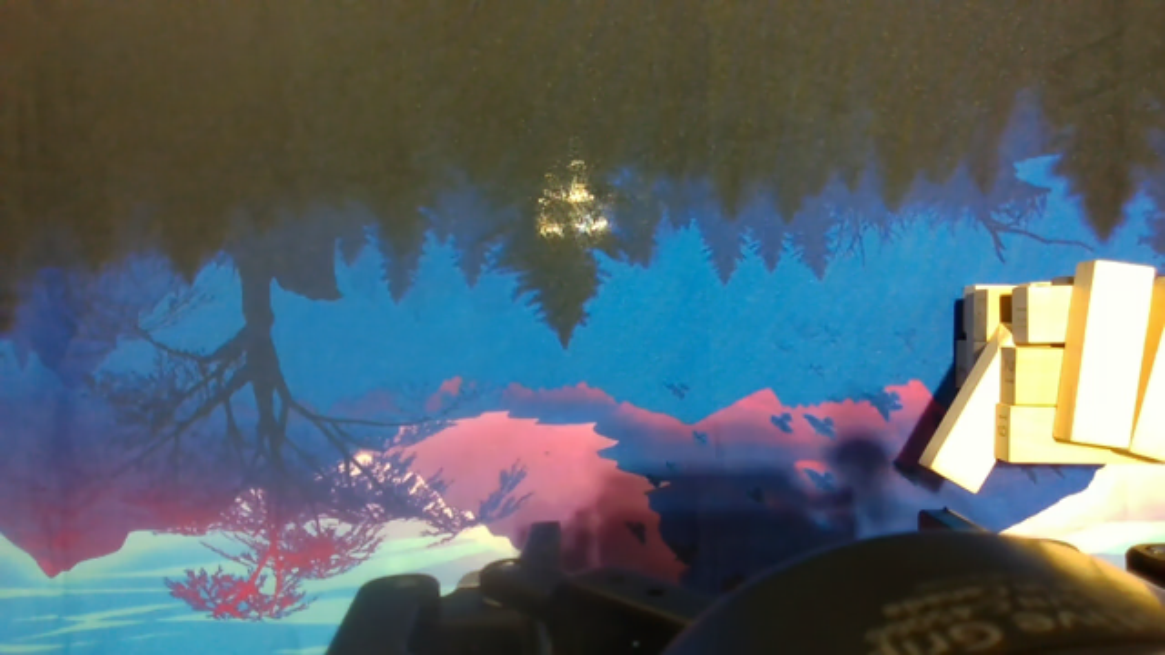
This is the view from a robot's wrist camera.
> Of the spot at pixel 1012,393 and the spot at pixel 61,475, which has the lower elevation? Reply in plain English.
It's the spot at pixel 61,475.
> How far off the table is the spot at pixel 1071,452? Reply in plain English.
It's 7.6 cm up.
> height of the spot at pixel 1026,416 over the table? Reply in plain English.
Its height is 7.3 cm.
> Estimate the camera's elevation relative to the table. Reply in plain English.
The camera is at 42.6 cm.
